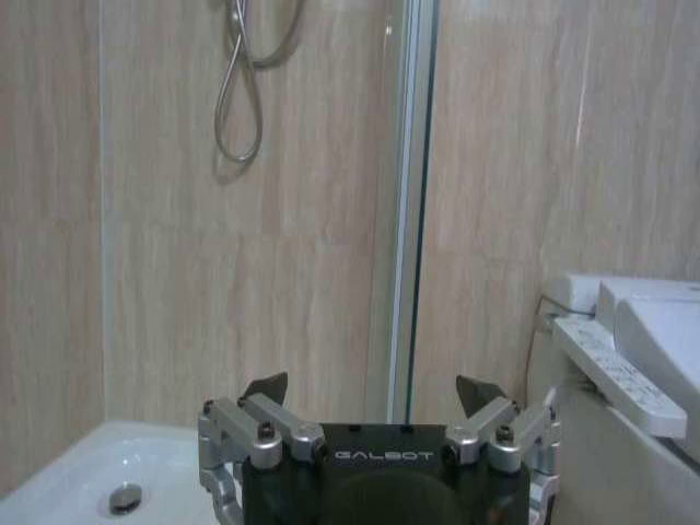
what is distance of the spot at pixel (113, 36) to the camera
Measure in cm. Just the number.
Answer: 94.7
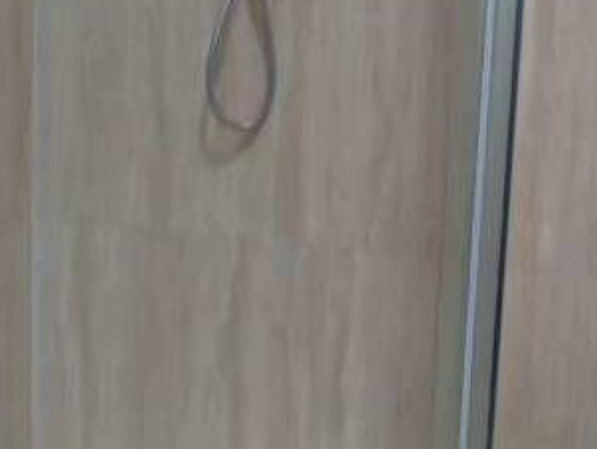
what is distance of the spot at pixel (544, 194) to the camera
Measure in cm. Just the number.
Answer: 112.3
